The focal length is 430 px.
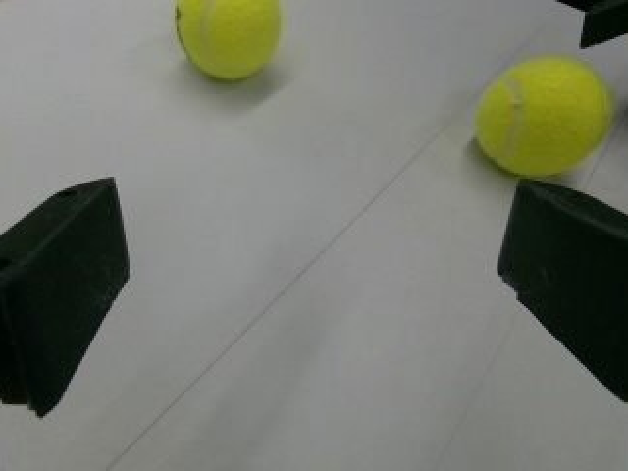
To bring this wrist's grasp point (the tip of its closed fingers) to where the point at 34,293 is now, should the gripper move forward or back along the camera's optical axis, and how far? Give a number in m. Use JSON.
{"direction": "back", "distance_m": 0.044}

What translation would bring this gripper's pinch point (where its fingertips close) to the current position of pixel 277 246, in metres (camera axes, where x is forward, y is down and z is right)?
(0.103, 0.010, -0.016)

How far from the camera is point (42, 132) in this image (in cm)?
22.4

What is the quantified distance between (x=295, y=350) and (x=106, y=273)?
109 mm

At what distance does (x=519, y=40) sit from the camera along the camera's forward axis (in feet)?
1.249

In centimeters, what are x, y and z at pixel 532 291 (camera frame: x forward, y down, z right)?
(9.0, 1.1, 4.4)

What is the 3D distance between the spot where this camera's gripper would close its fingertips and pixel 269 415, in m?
0.095

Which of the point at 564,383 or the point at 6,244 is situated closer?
the point at 6,244

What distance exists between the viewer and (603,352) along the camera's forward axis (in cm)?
7.6

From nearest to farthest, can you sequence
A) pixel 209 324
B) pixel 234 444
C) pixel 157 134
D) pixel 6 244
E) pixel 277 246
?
pixel 6 244
pixel 234 444
pixel 209 324
pixel 277 246
pixel 157 134

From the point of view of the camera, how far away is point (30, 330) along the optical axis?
63 mm

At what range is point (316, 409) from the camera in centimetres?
16.9

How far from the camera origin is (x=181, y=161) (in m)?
0.230

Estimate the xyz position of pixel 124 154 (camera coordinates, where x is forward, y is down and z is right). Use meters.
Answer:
(0.226, -0.044, -0.103)

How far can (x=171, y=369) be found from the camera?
0.166 metres

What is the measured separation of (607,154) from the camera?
0.304 m

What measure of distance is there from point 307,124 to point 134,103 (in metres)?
0.106

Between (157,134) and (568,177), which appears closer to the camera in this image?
(157,134)

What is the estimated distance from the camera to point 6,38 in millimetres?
268

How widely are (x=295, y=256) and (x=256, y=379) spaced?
6.3 centimetres

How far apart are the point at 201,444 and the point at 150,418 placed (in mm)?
21

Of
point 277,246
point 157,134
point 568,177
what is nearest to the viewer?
point 277,246

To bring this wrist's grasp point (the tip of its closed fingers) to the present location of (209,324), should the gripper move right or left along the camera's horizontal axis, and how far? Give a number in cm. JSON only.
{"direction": "left", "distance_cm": 4.3}

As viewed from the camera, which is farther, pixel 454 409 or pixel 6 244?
pixel 454 409

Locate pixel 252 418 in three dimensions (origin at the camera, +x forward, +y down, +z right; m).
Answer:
(0.162, 0.071, -0.024)

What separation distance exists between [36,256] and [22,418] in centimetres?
12.0

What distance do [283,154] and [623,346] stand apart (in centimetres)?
19.9
